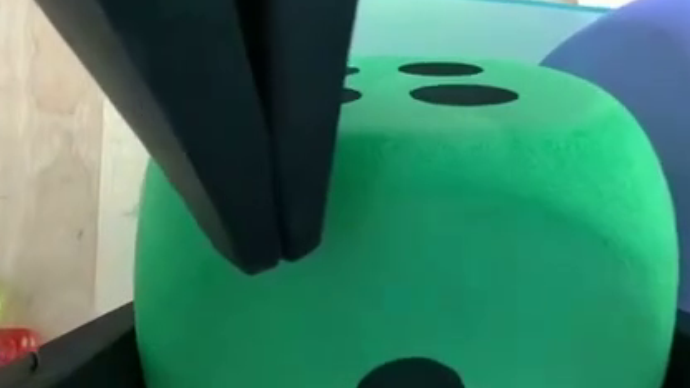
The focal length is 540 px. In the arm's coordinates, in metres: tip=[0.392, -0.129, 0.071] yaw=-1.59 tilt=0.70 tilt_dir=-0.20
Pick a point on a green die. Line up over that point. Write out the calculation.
Green die: at (418, 372)
Spot straight below the gripper: (387, 307)
Gap right in the image ≈ -0.004 m
Gap up in the image ≈ -0.014 m
Image right, in the arm's axes = (cos(yaw), sin(yaw)) = (cos(-1.59), sin(-1.59)) = (-0.019, -1.000)
Image up, in the arm's axes = (-sin(yaw), cos(yaw)) = (1.000, -0.019)
Move = gap right × image right + gap up × image up = -0.004 × (-0.019, -1.000) + (-0.014) × (1.000, -0.019) = (-0.014, 0.004) m
Goal = tip + move = (0.392, -0.129) + (-0.014, 0.004) = (0.378, -0.125) m
Length of the move = √((-0.014)² + 0.004²) = 0.015 m
Lined up before moving (within 0.02 m)? 0.015 < 0.02, so yes
